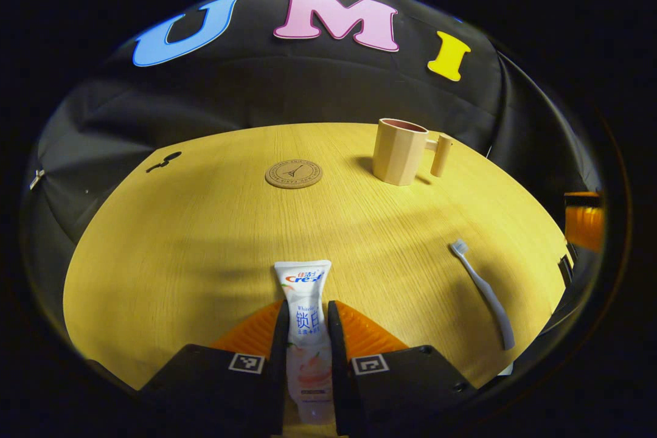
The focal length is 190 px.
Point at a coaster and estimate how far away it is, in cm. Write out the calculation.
Pixel: (294, 174)
Edges: (265, 173), (321, 173)
Apparent size = 321 - 265 = 56 px
Actual size ~ 9.2 cm
Distance from the camera = focal length * actual size / apparent size = 190 * 9.2 / 56 = 31.2 cm
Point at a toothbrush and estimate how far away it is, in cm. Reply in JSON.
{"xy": [459, 247], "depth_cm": 18.1}
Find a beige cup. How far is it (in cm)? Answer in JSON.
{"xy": [402, 140], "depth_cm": 22.6}
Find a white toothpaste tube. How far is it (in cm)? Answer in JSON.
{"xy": [302, 274], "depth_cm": 16.0}
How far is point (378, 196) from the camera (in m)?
0.261
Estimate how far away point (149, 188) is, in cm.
28.9
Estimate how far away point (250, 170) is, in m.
0.326
